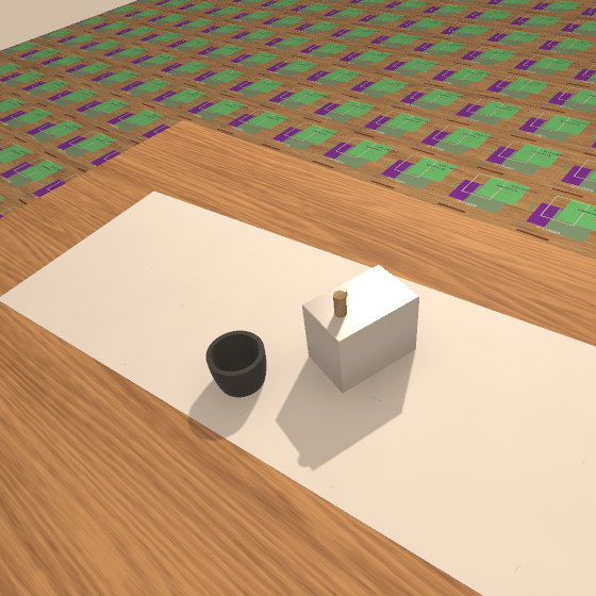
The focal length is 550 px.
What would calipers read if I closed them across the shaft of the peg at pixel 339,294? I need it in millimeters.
10
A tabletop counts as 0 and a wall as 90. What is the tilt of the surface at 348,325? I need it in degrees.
0
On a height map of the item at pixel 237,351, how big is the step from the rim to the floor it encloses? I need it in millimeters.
31
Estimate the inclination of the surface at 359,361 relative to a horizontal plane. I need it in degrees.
90
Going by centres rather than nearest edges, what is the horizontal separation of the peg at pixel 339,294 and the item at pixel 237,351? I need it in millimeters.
90
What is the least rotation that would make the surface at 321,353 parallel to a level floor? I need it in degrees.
90
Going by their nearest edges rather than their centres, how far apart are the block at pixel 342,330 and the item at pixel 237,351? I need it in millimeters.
38
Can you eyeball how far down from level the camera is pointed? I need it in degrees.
43
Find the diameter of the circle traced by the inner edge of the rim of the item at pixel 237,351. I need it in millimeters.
41
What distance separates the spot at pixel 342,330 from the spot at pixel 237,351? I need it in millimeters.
111
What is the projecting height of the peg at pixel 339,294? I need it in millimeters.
20
